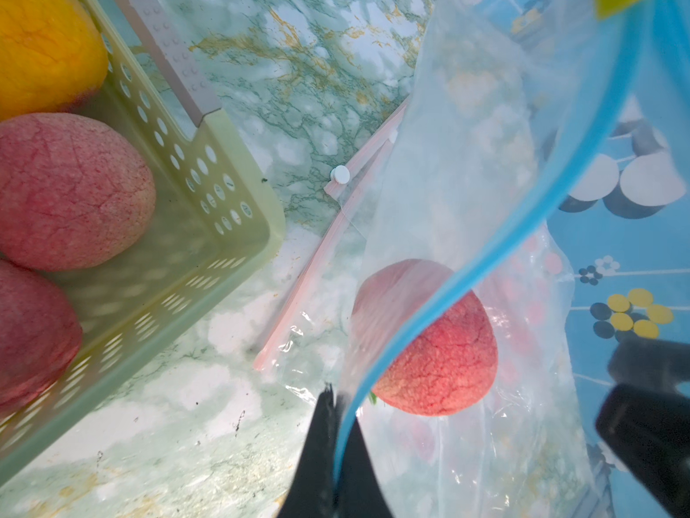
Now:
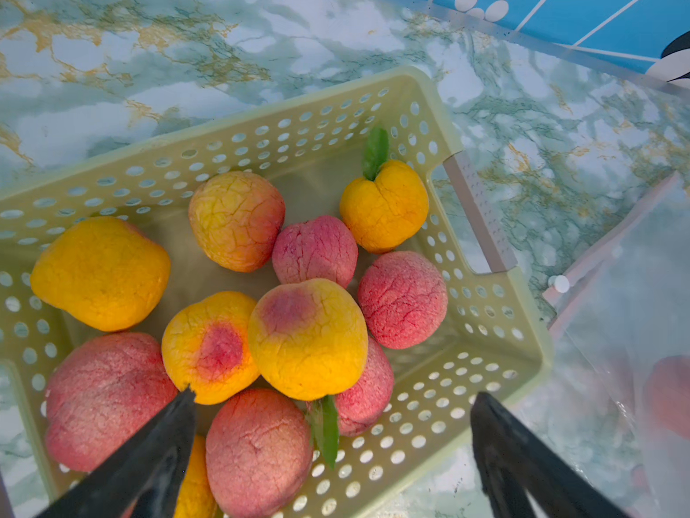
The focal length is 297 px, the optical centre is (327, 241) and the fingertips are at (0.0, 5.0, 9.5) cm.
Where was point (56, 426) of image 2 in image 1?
out of view
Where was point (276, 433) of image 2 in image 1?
out of view
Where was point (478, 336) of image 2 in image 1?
[228, 235]
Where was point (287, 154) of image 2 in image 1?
out of view
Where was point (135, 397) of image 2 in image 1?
out of view
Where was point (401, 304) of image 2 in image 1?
[19, 185]
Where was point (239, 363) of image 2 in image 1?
out of view
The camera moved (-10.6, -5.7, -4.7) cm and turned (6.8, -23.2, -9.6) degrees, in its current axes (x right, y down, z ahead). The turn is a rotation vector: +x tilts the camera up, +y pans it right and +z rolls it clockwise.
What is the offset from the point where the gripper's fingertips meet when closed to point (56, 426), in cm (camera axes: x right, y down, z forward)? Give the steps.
Same point in image 1: out of view, so can't triangulate
Depth ≈ 15.8 cm
Right of the camera ≈ -14.5 cm
Down from the camera ≈ 9.3 cm
Offset = (right, down, depth) - fingertips = (-14.5, 9.3, 15.8) - (0.0, 5.0, 9.5) = (-14.5, 4.3, 6.3) cm
Is that point where the fingertips would close? no
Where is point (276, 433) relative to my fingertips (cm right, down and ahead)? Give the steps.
Same point in image 1: out of view, so can't triangulate
Depth ≈ 17.5 cm
Right of the camera ≈ -3.1 cm
Down from the camera ≈ 10.6 cm
Offset = (right, down, depth) - fingertips = (-3.1, 10.6, 17.5) - (0.0, 5.0, 9.5) = (-3.1, 5.6, 8.0) cm
Is that point where the fingertips would close? no
